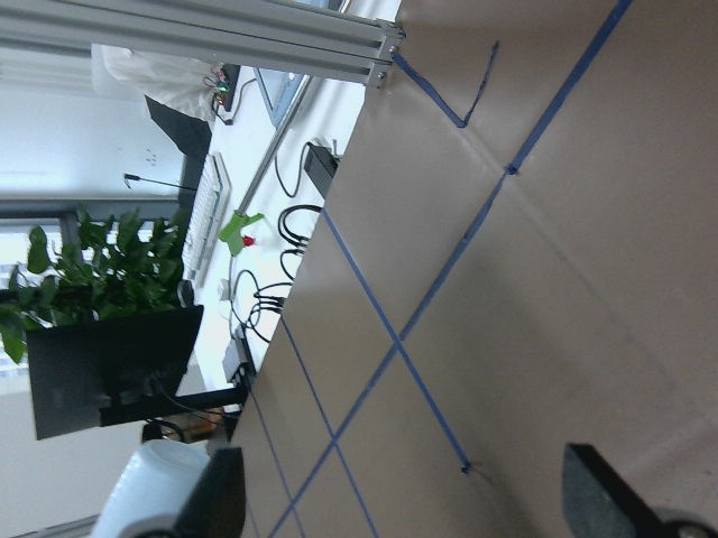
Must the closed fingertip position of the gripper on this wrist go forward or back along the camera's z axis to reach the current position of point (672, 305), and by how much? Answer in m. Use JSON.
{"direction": "forward", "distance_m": 0.190}

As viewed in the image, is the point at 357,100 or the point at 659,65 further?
the point at 357,100

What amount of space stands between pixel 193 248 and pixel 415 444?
109.4cm

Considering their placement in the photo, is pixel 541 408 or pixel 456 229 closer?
pixel 541 408

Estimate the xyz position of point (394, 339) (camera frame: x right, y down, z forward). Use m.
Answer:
(0.039, 0.083, 0.621)

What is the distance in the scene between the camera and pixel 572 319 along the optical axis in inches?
16.33

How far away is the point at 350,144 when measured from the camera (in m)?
0.665

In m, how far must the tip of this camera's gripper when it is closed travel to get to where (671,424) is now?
0.285

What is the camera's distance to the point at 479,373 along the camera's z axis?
506mm

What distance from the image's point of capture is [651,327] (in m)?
0.363

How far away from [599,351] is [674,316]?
64 mm

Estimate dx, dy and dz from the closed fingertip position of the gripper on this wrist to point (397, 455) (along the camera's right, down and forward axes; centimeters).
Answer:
(3.2, 16.9, 47.3)

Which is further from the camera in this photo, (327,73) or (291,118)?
(291,118)

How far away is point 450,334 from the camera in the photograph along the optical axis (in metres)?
0.538

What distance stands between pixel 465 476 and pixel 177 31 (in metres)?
0.504

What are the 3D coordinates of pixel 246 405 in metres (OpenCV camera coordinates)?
(-0.238, 0.282, 1.080)

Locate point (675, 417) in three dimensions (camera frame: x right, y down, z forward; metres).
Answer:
(0.214, 0.101, 0.353)

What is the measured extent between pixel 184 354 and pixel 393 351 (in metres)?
0.686

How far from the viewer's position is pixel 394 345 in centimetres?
62.2

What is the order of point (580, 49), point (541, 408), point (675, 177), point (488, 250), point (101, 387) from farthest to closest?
point (101, 387) → point (488, 250) → point (541, 408) → point (580, 49) → point (675, 177)

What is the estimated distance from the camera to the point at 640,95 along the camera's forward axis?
358 mm

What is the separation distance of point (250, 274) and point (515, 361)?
0.839m

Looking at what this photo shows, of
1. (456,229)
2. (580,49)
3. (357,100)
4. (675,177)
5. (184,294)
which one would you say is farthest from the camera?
(184,294)

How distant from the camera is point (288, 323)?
0.874 m

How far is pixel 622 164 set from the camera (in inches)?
14.65

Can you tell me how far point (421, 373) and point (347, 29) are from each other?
37.1 cm

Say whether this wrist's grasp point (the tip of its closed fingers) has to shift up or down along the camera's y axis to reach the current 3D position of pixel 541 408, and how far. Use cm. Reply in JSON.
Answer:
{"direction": "down", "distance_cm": 6.2}
